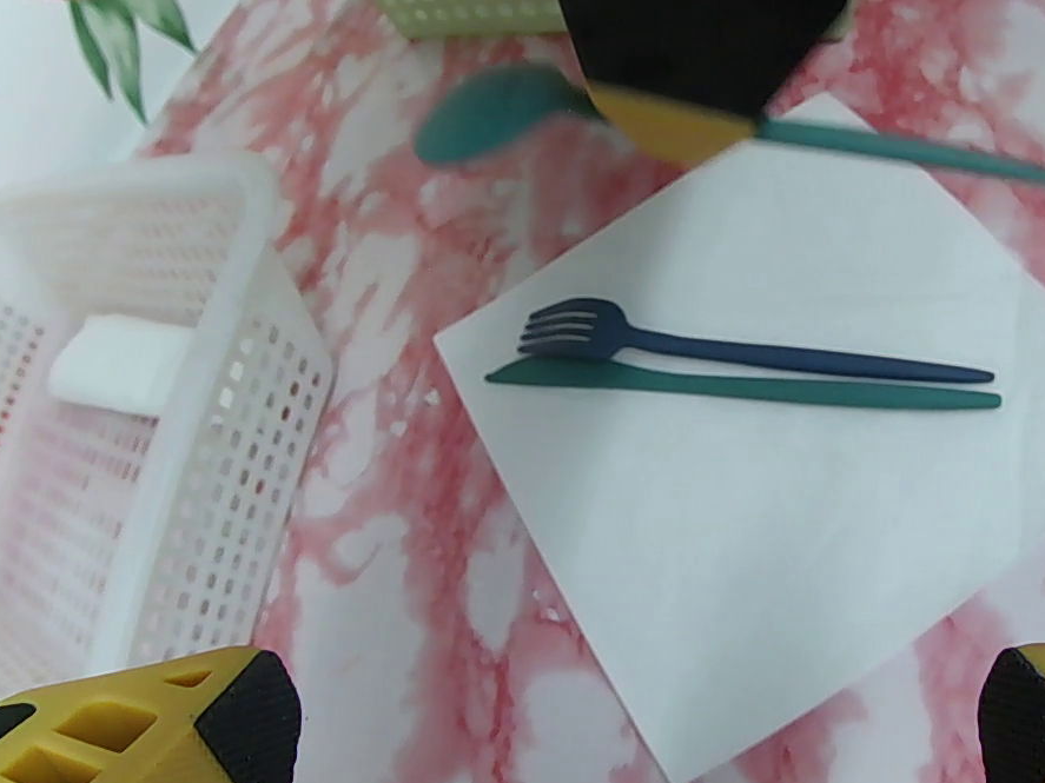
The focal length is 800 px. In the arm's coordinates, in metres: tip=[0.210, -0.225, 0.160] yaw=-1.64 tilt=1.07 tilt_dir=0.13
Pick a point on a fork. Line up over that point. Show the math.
Fork: pixel (588, 330)
Going straight down, the gripper lands at: (768, 719)
Gap right in the image ≈ -0.052 m
Gap up in the image ≈ 0.140 m
Image right, in the arm's axes = (cos(yaw), sin(yaw)) = (cos(-1.64), sin(-1.64)) = (-0.069, -0.998)
Image up, in the arm's axes = (-sin(yaw), cos(yaw)) = (0.998, -0.069)
Move = gap right · image right + gap up · image up = -0.052 · (-0.069, -0.998) + 0.140 · (0.998, -0.069) = (0.143, 0.042) m
Target = tip + move = (0.210, -0.225) + (0.143, 0.042) = (0.353, -0.183) m
Length of the move = √(0.143² + 0.042²) = 0.149 m
Lined up already (within 0.02 m)? 0.149 ≥ 0.02, so no
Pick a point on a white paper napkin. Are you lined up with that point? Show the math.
White paper napkin: pixel (740, 559)
Going straight down, the gripper lands at: (768, 719)
Gap right in the image ≈ -0.006 m
Gap up in the image ≈ 0.054 m
Image right, in the arm's axes = (cos(yaw), sin(yaw)) = (cos(-1.64), sin(-1.64)) = (-0.069, -0.998)
Image up, in the arm's axes = (-sin(yaw), cos(yaw)) = (0.998, -0.069)
Move = gap right · image right + gap up · image up = -0.006 · (-0.069, -0.998) + 0.054 · (0.998, -0.069) = (0.054, 0.002) m
Target = tip + move = (0.210, -0.225) + (0.054, 0.002) = (0.264, -0.223) m
Length of the move = √(0.054² + 0.002²) = 0.054 m
Lined up (within 0.02 m)? 0.054 ≥ 0.02, so no
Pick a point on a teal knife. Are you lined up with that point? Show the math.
Teal knife: pixel (530, 371)
Going straight down, the gripper lands at: (768, 719)
Gap right in the image ≈ -0.080 m
Gap up in the image ≈ 0.134 m
Image right, in the arm's axes = (cos(yaw), sin(yaw)) = (cos(-1.64), sin(-1.64)) = (-0.069, -0.998)
Image up, in the arm's axes = (-sin(yaw), cos(yaw)) = (0.998, -0.069)
Move = gap right · image right + gap up · image up = -0.080 · (-0.069, -0.998) + 0.134 · (0.998, -0.069) = (0.139, 0.071) m
Target = tip + move = (0.210, -0.225) + (0.139, 0.071) = (0.349, -0.154) m
Length of the move = √(0.139² + 0.071²) = 0.156 m
Lined up (within 0.02 m)? 0.156 ≥ 0.02, so no
